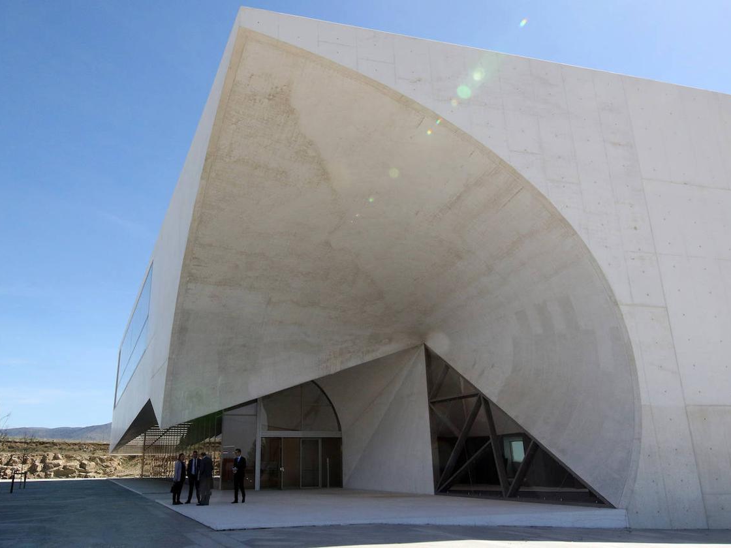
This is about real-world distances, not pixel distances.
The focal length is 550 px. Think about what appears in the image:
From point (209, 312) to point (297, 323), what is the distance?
2.54 metres

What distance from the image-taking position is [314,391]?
20.8 metres

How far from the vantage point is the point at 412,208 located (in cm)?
1184

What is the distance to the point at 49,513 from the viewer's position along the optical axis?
11020 mm

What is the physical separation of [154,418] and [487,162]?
67.0ft

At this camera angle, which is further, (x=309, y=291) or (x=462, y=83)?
(x=309, y=291)

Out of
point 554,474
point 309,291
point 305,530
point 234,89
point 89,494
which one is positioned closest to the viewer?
point 305,530

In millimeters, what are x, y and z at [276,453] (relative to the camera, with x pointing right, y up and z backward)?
(-3185, -6401, -19660)

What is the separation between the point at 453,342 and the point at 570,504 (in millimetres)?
5281

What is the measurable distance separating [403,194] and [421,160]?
1.09 m

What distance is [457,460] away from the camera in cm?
1510

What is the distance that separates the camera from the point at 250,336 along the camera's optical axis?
1557cm

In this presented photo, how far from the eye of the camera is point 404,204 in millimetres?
11810

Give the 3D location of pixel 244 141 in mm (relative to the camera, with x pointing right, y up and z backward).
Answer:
(-2373, 2591, -10772)

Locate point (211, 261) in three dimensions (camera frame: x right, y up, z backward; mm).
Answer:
(-3794, 314, -13494)

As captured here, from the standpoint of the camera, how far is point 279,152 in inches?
433

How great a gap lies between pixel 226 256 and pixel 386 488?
910cm

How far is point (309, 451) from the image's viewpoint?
66.3 ft

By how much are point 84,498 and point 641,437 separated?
48.5 feet

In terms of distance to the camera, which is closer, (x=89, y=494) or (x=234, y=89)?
(x=234, y=89)

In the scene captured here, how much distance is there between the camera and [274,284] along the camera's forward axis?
14.6m

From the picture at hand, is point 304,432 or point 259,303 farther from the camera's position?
point 304,432

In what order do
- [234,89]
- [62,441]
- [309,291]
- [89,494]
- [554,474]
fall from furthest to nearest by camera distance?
[62,441], [89,494], [309,291], [554,474], [234,89]
